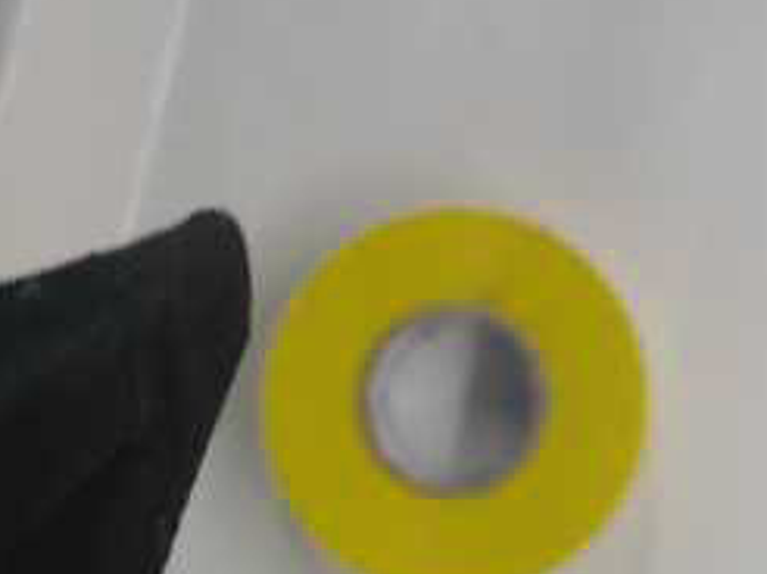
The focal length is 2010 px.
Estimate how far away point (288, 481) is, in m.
0.392
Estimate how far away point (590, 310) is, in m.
0.393
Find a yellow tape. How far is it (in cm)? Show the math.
Pixel: (397, 535)
Opposite edges: (281, 489), (624, 317)
Span in pixels = √((624 − 281)² + (489 − 317)²) = 384 px
True span ≈ 7.5 cm
Distance = focal length × true span / span in pixels = 2010 × 7.5 / 384 = 39.3 cm
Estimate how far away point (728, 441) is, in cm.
40.7
